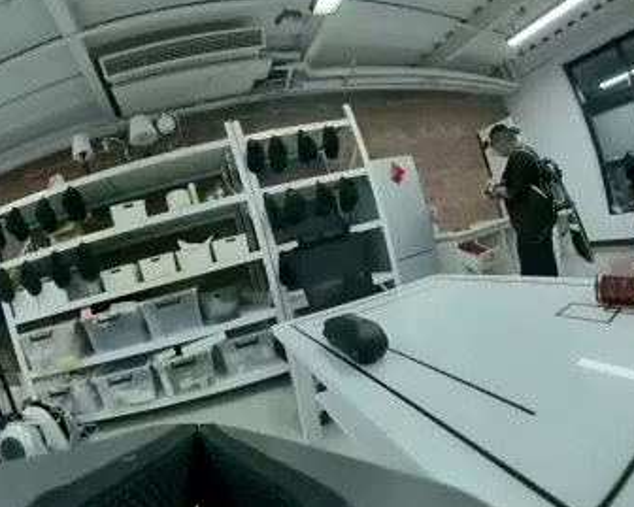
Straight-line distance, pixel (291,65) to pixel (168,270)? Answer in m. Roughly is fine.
About 2.2 m
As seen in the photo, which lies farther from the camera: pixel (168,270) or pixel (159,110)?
Pixel (159,110)
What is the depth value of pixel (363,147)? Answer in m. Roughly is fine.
About 2.4 m
